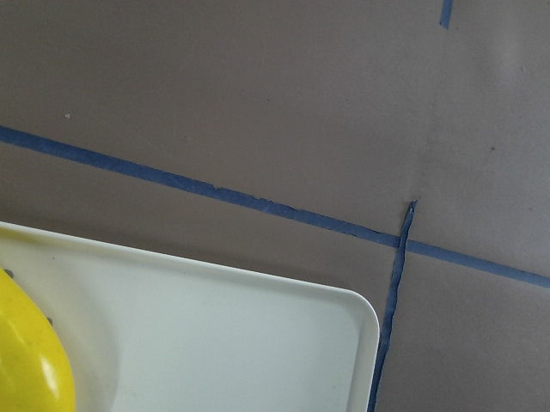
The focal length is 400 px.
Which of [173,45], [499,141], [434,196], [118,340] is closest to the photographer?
[118,340]

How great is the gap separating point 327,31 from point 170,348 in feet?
0.915

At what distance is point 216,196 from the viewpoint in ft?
0.981

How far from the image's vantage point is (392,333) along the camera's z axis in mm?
337

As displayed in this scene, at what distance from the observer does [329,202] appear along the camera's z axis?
326 millimetres

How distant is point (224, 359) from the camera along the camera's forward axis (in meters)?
0.292

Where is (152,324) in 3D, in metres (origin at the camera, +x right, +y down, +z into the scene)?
(-0.085, 0.081, 0.278)

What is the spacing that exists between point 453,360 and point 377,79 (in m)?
0.257

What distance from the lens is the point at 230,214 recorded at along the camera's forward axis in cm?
30.1

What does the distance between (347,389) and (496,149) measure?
0.261m

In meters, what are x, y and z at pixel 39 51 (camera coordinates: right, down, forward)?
(-0.160, -0.106, 0.269)

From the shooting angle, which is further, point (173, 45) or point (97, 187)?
point (173, 45)

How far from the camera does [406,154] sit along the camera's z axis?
0.351 m

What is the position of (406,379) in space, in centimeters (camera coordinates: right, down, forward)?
(11.2, 14.6, 33.9)

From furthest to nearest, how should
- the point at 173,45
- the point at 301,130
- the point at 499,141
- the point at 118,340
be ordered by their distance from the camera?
the point at 499,141, the point at 301,130, the point at 173,45, the point at 118,340

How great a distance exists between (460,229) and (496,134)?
102 mm

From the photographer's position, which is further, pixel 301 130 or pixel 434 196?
pixel 434 196

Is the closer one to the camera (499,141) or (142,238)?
(142,238)

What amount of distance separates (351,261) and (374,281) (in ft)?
0.088

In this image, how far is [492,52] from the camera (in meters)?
0.388

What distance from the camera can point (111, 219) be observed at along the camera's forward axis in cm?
27.6

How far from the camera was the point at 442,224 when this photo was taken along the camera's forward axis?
359mm

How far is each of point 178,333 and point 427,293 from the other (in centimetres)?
21.3
